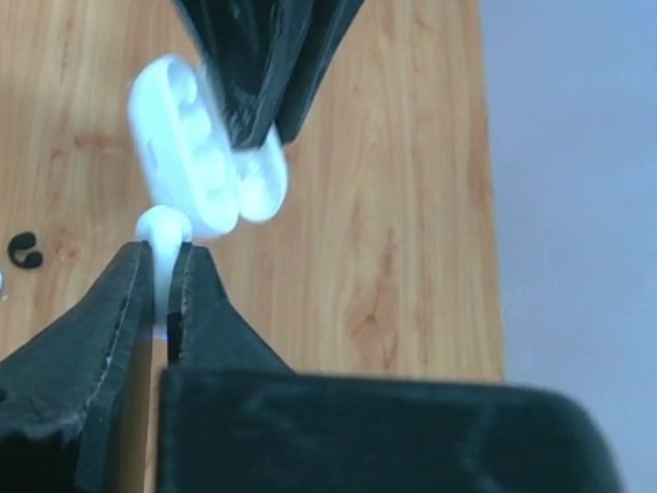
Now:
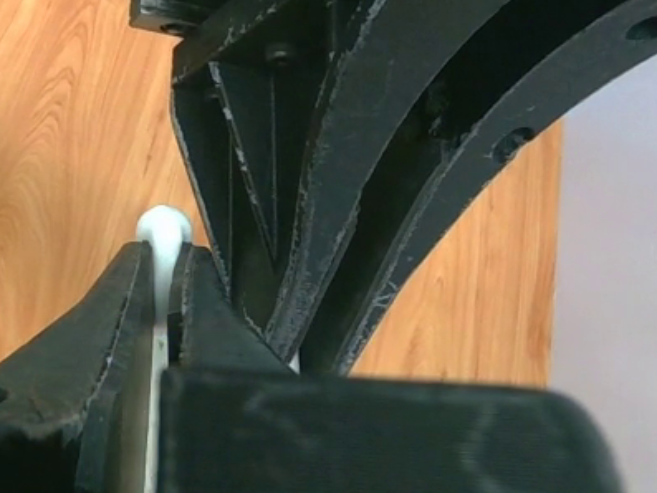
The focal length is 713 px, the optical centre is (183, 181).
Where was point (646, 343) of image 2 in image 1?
[575, 168]
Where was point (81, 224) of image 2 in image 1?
[6, 136]
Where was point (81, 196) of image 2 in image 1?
[1, 110]
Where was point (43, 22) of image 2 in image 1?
out of view
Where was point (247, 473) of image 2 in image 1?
on the gripper
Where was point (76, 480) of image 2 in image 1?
on the gripper
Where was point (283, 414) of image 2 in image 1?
on the gripper
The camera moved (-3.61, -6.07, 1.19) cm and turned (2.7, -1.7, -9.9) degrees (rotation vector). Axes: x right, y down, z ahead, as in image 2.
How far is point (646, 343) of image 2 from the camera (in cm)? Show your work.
In image 1: (575, 168)
Lens distortion: small
With the camera's turn undone = (575, 168) rotated by (-2.7, 1.7, 9.9) degrees = (597, 272)
Parallax in y = 272 - 343 = -71 px
Pixels from centre = 272 - 181 = 91 px
Depth = (focal length * move down - pixels from centre * move ahead) / parallax = (713 * (-6.07) - 91 * 1.19) / (-71) = (-4327.91 - 108.29) / (-71) = -4436.2 / (-71) = 62.5 cm
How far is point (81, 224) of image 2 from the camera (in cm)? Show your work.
In image 1: (6, 136)
Lens distortion: small
With the camera's turn undone = (6, 136) rotated by (-2.7, 1.7, 9.9) degrees = (36, 142)
Parallax in y = 142 - 224 = -82 px
Pixels from centre = 142 - 181 = -39 px
Depth = (focal length * move down - pixels from centre * move ahead) / parallax = (713 * (-6.07) - (-39) * 1.19) / (-82) = (-4327.91 - (-46.41)) / (-82) = -4281.5 / (-82) = 52.2 cm
